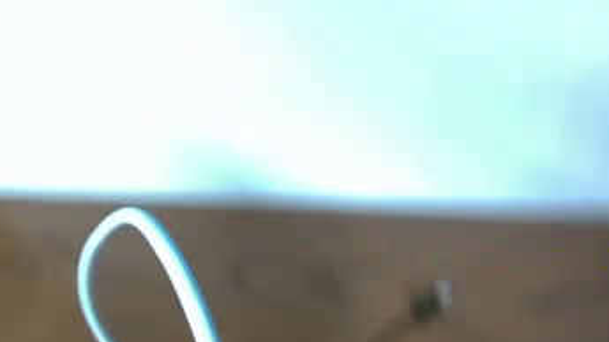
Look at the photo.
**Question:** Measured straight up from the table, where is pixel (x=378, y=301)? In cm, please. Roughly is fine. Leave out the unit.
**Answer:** 0

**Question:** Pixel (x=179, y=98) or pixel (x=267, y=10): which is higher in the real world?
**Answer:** pixel (x=267, y=10)

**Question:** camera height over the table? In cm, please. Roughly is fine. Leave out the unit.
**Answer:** 47

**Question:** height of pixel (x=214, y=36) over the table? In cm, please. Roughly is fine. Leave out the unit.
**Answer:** 21

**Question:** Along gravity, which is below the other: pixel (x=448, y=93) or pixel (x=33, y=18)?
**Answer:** pixel (x=448, y=93)

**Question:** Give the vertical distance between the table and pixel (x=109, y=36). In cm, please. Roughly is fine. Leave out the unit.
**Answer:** 23

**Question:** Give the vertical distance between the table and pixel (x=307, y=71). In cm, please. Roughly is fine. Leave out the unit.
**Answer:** 16

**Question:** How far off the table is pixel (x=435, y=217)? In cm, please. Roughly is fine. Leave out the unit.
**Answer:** 0

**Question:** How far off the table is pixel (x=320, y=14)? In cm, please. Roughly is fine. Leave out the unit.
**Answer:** 22

